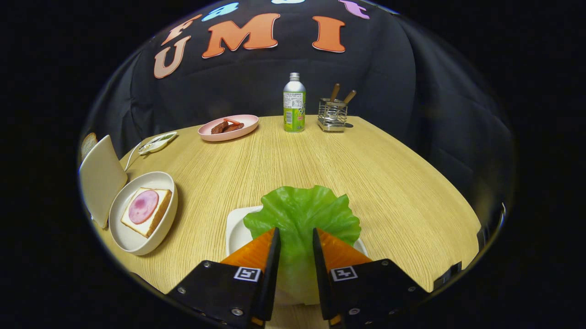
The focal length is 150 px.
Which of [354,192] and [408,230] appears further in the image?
[354,192]

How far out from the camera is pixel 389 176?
0.824 feet

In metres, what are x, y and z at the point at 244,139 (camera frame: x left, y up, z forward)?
(0.147, 0.100, 0.397)

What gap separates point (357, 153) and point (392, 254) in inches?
10.19

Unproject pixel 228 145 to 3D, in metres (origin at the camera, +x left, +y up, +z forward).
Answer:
(0.179, 0.075, 0.364)

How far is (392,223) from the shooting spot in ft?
0.53

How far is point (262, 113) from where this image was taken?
0.65m

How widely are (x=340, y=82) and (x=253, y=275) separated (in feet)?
2.52

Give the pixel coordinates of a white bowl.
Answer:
[138, 244]

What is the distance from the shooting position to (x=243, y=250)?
97mm

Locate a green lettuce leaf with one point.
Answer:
(302, 214)

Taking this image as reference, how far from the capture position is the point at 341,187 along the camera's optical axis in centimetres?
22.8

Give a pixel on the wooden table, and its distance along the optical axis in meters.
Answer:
[366,183], 0.236 meters

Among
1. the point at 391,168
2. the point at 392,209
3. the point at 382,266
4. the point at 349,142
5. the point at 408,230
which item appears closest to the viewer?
the point at 382,266

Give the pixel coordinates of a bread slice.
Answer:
[88, 144]

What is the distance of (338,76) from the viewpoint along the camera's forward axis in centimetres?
54.0

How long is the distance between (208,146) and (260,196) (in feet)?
0.92

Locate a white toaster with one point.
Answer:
[100, 178]

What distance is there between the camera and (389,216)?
0.564 ft

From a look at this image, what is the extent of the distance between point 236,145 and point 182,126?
59.8cm

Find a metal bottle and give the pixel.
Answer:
[294, 104]

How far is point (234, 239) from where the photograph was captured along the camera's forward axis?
0.444 feet

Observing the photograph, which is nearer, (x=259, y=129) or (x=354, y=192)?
(x=354, y=192)
